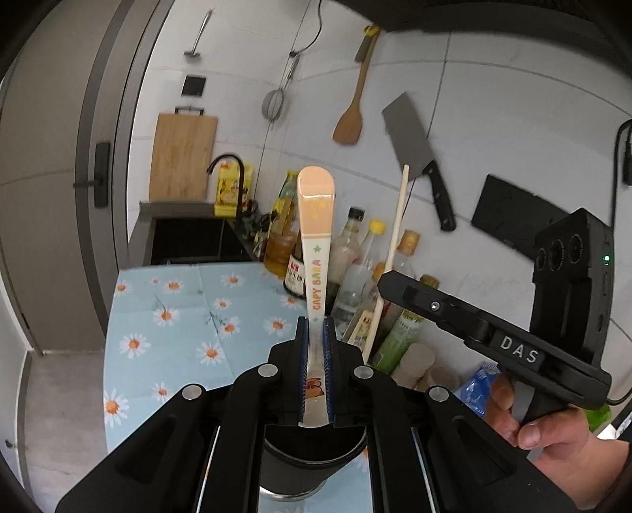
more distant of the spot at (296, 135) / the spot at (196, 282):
The spot at (296, 135)
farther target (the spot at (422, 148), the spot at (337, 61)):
The spot at (337, 61)
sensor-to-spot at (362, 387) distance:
2.8 inches
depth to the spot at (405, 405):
2.4 inches
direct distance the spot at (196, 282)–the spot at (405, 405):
22.4 inches
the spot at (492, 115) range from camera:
10.2 inches
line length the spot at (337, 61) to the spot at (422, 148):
18.0 inches
